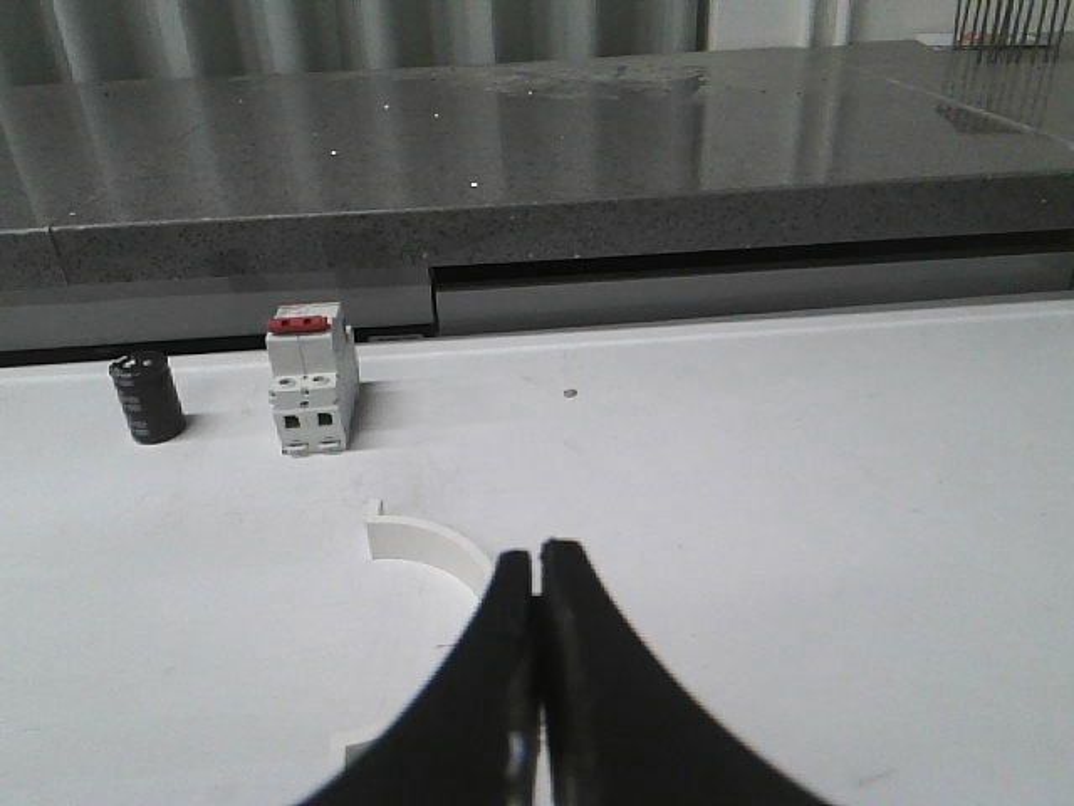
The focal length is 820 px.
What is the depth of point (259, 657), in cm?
33.7
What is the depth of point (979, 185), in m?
0.538
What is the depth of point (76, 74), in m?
1.011
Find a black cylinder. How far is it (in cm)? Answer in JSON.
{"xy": [140, 376], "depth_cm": 46.0}
